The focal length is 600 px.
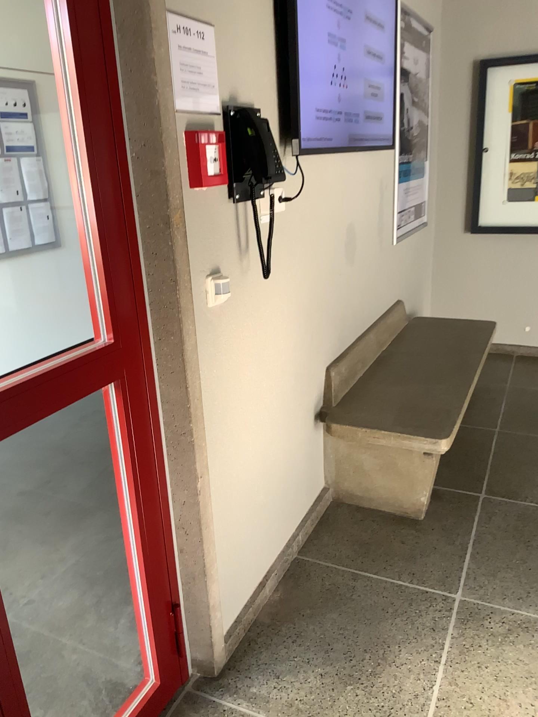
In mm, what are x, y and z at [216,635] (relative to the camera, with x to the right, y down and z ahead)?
(-163, 837, 1795)

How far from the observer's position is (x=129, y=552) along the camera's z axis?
1.55 m

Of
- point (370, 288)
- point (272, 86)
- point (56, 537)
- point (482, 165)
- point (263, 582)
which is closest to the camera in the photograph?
point (272, 86)

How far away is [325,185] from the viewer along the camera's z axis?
2.41m

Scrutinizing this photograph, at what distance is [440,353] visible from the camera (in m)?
3.14

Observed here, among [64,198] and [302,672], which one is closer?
[302,672]

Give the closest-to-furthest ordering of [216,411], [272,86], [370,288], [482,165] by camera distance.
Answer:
[216,411], [272,86], [370,288], [482,165]

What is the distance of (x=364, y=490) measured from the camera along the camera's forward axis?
262 cm

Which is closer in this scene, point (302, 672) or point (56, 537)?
point (302, 672)

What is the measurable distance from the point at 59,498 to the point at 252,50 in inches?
83.6

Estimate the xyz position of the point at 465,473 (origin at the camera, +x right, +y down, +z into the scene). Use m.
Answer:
(0.92, 0.55, 2.84)

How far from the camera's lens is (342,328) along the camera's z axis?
2.78m

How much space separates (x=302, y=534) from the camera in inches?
96.0

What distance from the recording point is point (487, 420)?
3371mm

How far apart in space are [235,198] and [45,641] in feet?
5.11

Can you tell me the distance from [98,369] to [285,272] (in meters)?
0.97

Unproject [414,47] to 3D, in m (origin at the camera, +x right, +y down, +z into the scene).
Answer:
(0.87, -1.85, 3.59)

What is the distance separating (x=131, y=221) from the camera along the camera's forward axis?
1.39 m

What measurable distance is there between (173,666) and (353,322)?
1.75 meters

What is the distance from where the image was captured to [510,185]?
13.4ft

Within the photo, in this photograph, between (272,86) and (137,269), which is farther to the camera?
(272,86)

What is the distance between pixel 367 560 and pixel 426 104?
2875 millimetres

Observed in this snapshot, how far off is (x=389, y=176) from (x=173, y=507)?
91.2 inches
